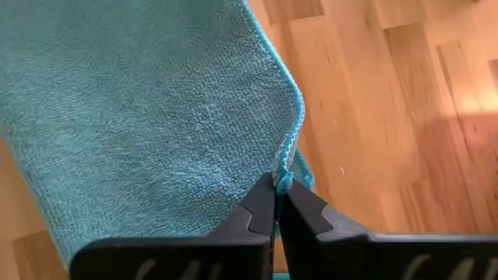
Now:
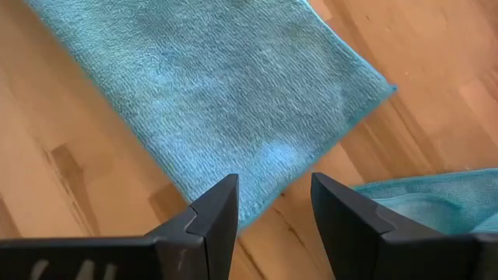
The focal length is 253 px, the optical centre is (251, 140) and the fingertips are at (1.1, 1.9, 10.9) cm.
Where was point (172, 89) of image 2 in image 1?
[89, 123]
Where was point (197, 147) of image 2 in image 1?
[97, 203]
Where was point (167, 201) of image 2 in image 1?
[38, 249]
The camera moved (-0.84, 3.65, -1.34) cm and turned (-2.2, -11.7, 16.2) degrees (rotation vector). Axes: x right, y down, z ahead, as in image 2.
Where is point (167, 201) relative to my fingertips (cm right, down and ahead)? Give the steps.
Match in image 1: (38, 249)
Lens distortion: small
With the camera's turn undone = (38, 249) rotated by (2.2, 11.7, -16.2) degrees = (147, 266)
Parallax in y = 266 - 201 = 65 px
Pixels from centre = 266 - 140 = 126 px
Depth = (focal length · move down - pixels from centre · move ahead) / parallax = (253 · 3.65 - 126 · (-1.34)) / 65 = (923.45 - (-168.84)) / 65 = 1092.29 / 65 = 16.8 cm
Right of the camera = (x - centre x) · depth / focal length = (167 - 251) · 16.8 / 253 = -5.6 cm
Down from the camera = (y - centre y) · depth / focal length = (201 - 140) · 16.8 / 253 = 4.1 cm
Offset = (right, down, depth) - fingertips = (-5.6, 4.1, 16.8) - (1.1, 1.9, 10.9) = (-6.7, 2.2, 5.9) cm
Would closing now pinch that exact spot? no
